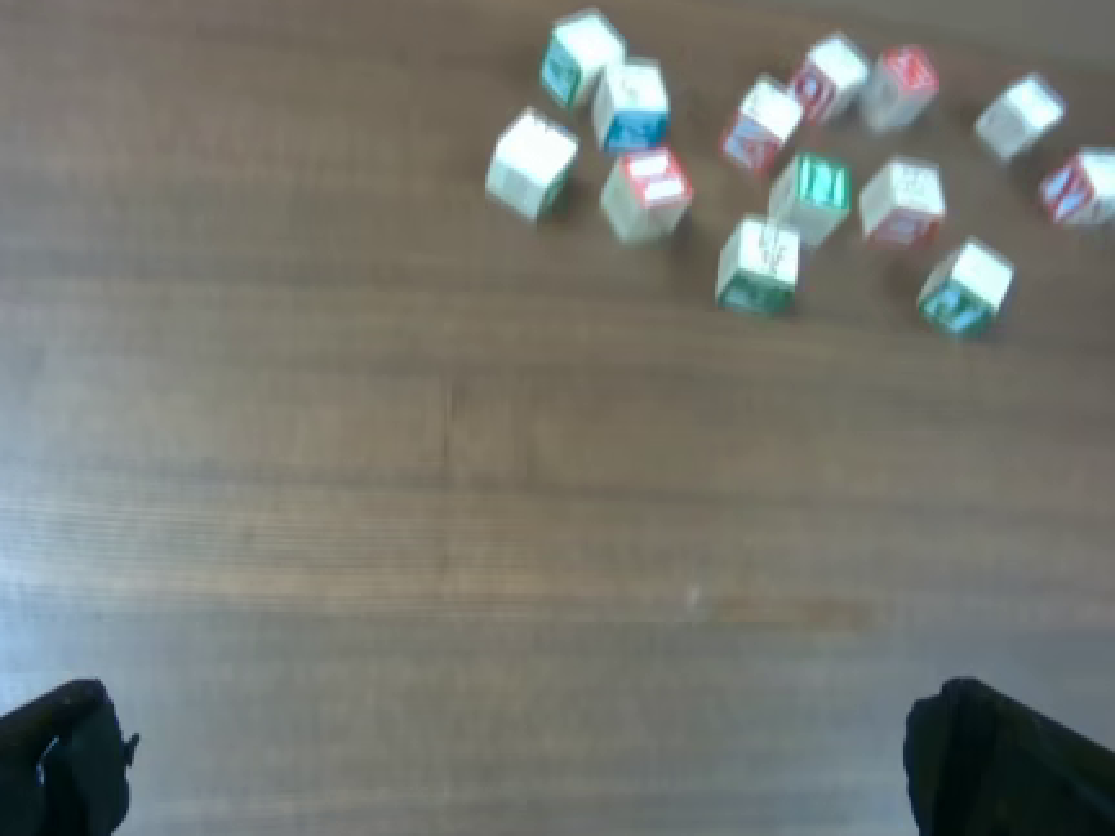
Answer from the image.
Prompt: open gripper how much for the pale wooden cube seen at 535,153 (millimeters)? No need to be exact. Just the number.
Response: 36

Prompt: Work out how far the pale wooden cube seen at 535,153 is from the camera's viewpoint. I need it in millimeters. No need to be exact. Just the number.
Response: 390

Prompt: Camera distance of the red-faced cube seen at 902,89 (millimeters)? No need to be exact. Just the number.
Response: 477

